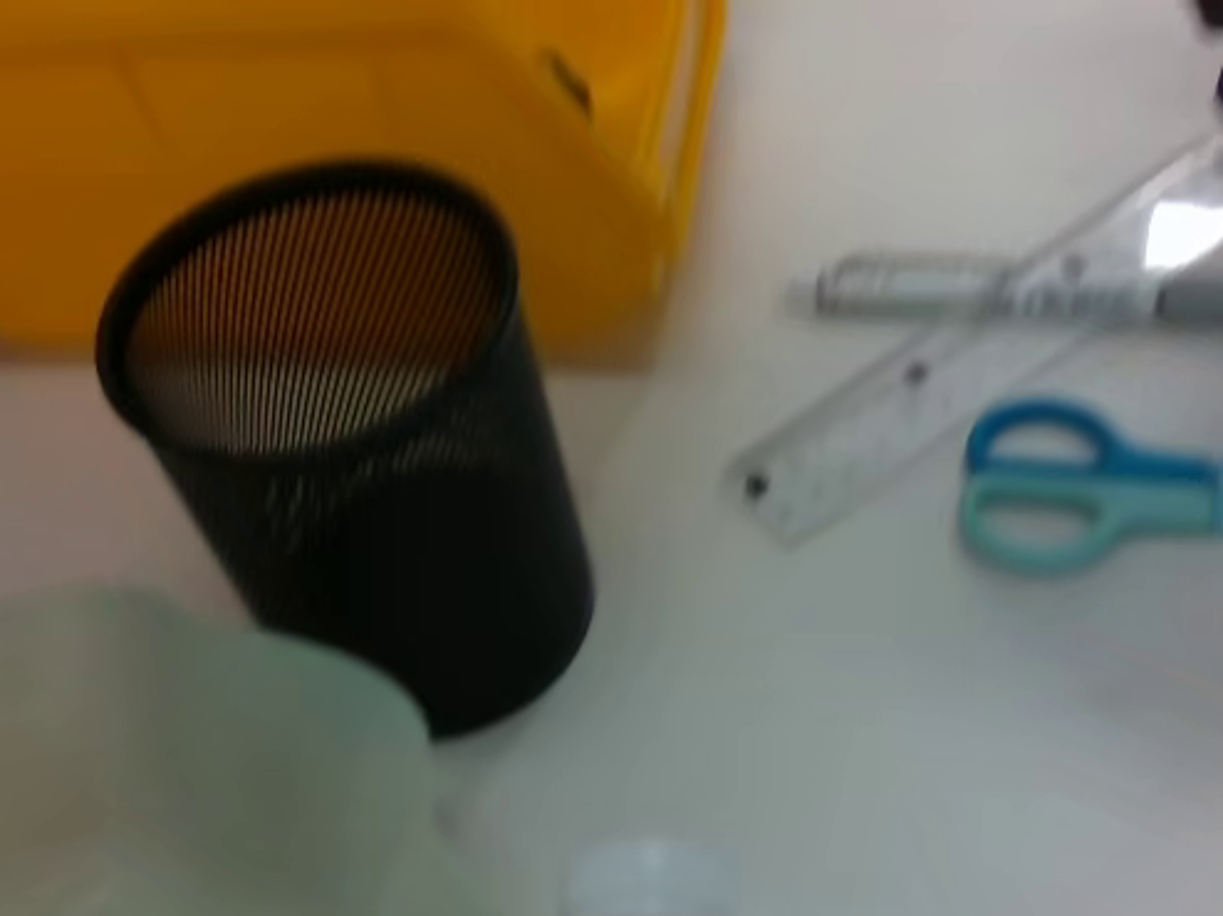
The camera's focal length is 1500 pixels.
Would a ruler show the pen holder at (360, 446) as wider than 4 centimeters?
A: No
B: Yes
B
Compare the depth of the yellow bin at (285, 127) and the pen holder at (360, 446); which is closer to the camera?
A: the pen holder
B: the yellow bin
A
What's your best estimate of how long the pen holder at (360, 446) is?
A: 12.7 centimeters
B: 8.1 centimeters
A
